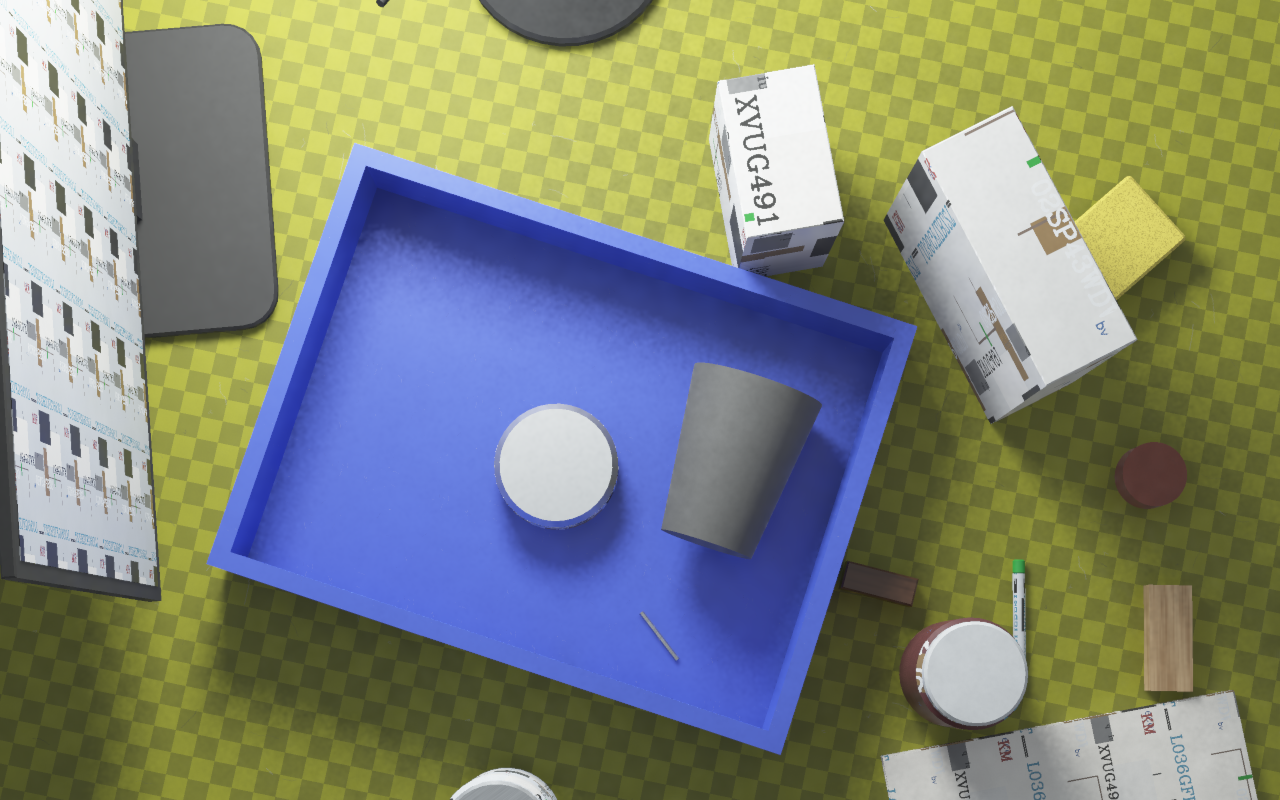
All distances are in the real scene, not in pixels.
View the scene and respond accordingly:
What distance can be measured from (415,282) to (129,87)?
0.807 feet

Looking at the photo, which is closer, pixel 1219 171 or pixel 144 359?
pixel 144 359

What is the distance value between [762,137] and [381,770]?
50.7 centimetres

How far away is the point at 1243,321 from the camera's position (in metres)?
1.646

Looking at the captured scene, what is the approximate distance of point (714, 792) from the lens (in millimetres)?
1605

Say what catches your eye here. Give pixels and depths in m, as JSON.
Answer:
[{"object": "pen", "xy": [1019, 603], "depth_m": 1.613}]

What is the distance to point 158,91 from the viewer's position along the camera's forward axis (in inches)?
64.99

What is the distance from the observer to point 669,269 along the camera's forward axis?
159.0cm

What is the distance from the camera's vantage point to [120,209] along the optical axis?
4.969 feet

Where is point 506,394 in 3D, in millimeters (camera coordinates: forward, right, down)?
(1634, -93, -4)

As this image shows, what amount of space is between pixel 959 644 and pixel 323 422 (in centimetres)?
46.8

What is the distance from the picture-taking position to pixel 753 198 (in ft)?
4.874

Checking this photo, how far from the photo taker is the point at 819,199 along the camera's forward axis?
1.486 m

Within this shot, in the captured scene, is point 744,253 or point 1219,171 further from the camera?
point 1219,171

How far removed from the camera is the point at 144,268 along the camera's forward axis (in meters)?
1.636

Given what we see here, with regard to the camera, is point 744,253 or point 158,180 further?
point 158,180

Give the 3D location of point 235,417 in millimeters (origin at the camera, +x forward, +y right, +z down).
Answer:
(1634, -283, 12)

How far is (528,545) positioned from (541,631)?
0.198ft
